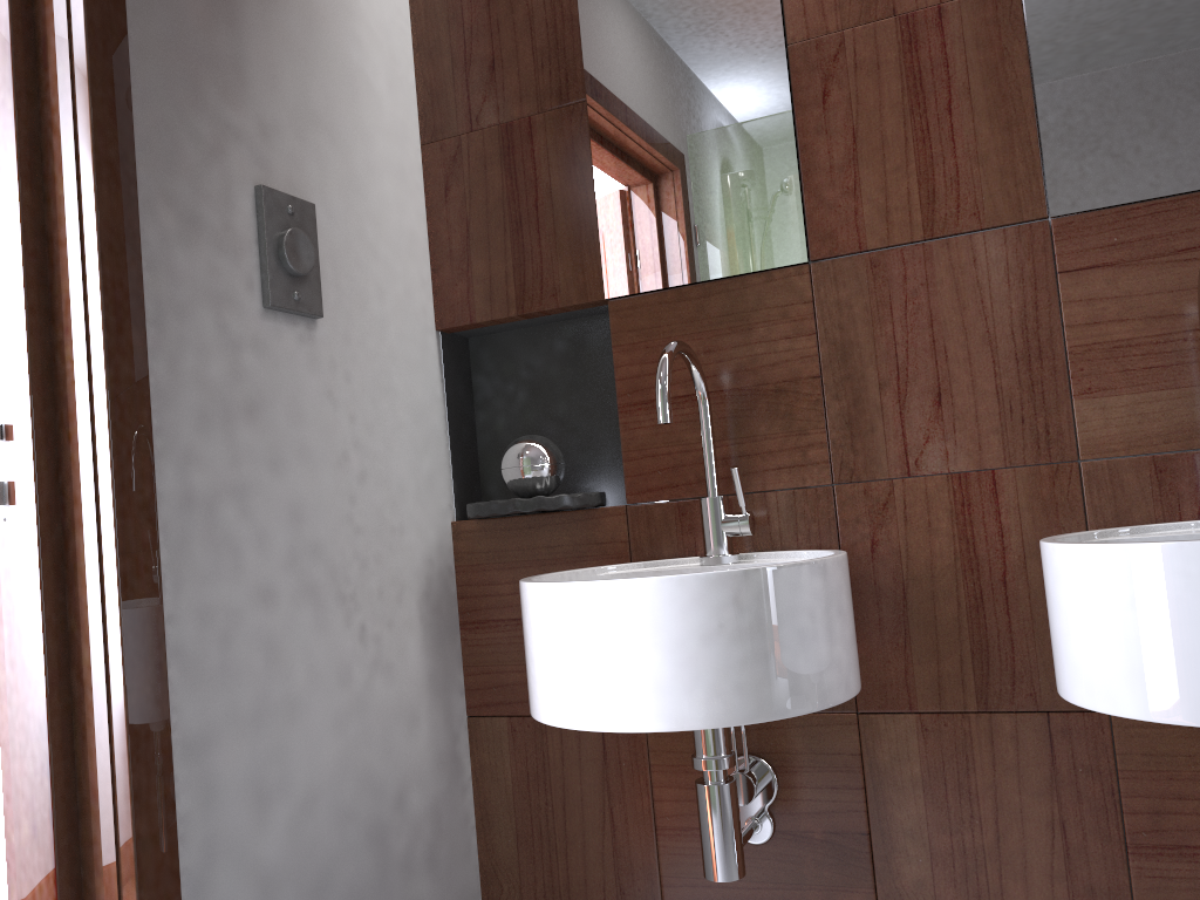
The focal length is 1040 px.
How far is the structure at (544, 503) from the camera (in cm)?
165.0
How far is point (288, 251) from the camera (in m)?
1.391
